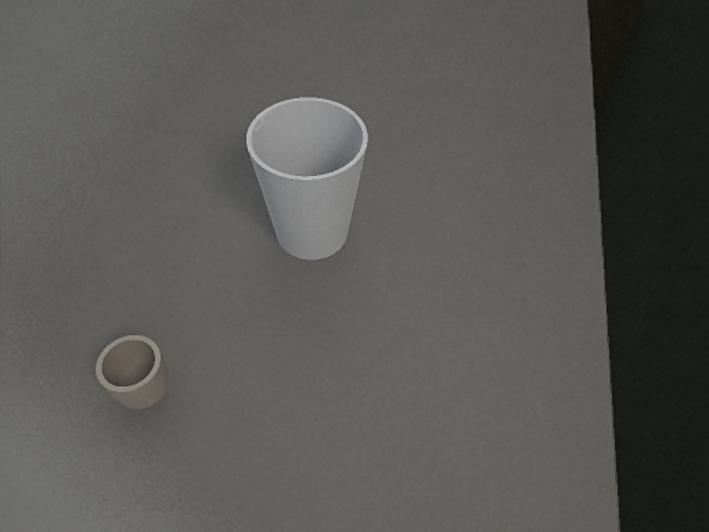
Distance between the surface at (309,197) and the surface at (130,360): 15.7 cm
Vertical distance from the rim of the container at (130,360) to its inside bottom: 2.8 cm
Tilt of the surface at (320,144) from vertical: 7 degrees
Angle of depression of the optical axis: 54 degrees
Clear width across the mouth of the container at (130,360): 3.1 cm
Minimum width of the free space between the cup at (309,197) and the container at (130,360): 11.6 cm
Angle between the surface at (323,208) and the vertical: 7 degrees
